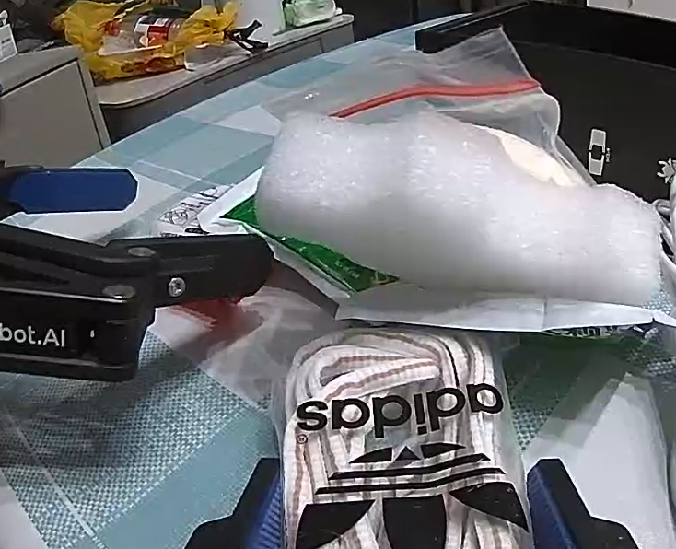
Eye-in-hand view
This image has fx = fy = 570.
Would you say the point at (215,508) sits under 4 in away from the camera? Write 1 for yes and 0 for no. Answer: 0
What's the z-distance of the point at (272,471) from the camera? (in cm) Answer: 11
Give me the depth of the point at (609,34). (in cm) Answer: 26
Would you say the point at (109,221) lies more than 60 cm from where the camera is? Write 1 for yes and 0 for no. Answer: 0
